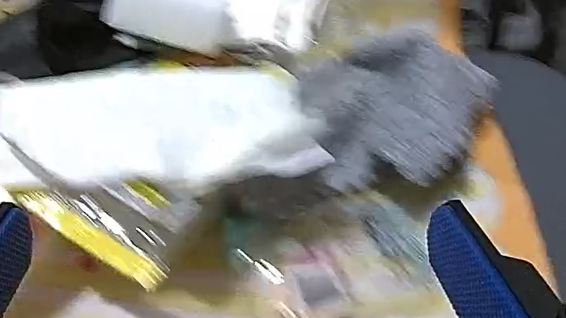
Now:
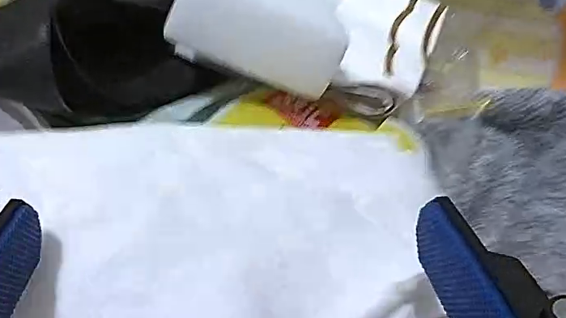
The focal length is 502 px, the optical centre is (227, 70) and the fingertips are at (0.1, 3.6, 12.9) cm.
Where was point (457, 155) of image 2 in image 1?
[332, 88]
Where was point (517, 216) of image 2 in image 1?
[379, 122]
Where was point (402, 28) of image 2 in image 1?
[288, 8]
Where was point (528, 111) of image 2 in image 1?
[387, 50]
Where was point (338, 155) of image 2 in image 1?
[222, 80]
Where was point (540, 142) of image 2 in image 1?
[398, 71]
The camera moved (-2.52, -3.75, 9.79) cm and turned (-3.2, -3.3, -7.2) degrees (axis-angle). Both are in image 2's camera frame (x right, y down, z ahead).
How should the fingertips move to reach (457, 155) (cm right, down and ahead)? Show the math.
In image 1: (332, 88)
Lens distortion: too large to triangulate
Depth by eye: about 22.8 cm
Right of the camera: about 11.4 cm
Down from the camera: about 4.3 cm
From the fingertips = (right, down, depth) - fingertips = (11.4, 4.3, 22.8) - (0.1, 3.6, 12.9) = (11.3, 0.7, 9.9) cm
Between the fingers? no
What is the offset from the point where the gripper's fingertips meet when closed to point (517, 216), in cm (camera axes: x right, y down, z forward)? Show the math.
In image 1: (379, 122)
Lens distortion: too large to triangulate
Depth by eye: about 19.0 cm
Right of the camera: about 12.9 cm
Down from the camera: about 6.5 cm
From the fingertips = (right, down, depth) - fingertips = (12.9, 6.5, 19.0) - (0.1, 3.6, 12.9) = (12.8, 2.9, 6.1) cm
Between the fingers? no
